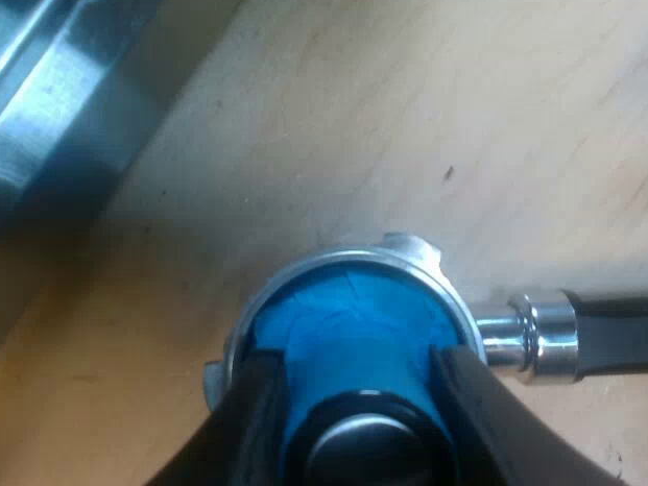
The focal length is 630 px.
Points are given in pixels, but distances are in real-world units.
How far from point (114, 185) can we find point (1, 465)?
7.6 cm

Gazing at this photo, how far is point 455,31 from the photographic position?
0.181m

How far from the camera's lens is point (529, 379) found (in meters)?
0.161

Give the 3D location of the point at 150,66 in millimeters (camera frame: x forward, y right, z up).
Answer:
(158, -42, 43)

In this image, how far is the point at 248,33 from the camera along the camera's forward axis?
0.569 feet

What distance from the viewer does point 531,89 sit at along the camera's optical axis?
0.183 m

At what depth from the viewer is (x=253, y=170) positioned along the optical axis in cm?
17.2

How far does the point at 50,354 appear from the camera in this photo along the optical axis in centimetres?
16.2

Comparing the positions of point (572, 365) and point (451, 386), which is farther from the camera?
point (572, 365)

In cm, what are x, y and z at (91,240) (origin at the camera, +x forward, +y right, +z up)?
(16.5, -6.0, 0.1)

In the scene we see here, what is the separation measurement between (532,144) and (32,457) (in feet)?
0.518

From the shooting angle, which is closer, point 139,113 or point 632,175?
point 139,113

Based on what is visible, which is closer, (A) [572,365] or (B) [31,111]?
(B) [31,111]

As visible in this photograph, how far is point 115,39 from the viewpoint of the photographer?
0.132 metres

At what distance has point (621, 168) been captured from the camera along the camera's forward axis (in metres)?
0.186

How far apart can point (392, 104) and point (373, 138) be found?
11 millimetres

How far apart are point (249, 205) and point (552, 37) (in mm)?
100

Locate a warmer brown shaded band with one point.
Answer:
(84,348)
